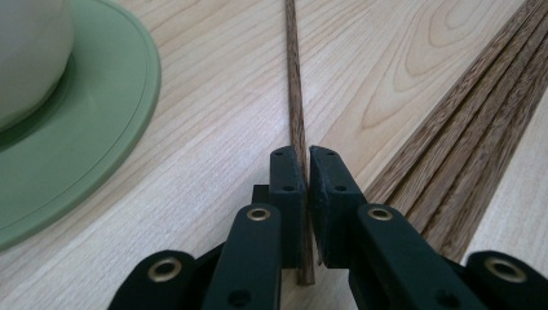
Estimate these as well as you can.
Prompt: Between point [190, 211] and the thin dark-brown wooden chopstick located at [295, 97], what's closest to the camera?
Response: The nearer one is point [190, 211].

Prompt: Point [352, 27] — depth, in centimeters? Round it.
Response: I'd estimate 16cm.

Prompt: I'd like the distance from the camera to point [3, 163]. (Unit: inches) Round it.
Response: 4in, roughly.

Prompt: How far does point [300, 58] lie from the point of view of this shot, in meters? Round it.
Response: Close to 0.15m.

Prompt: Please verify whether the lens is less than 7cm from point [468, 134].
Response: Nope.

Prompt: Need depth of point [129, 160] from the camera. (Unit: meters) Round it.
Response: About 0.12m.

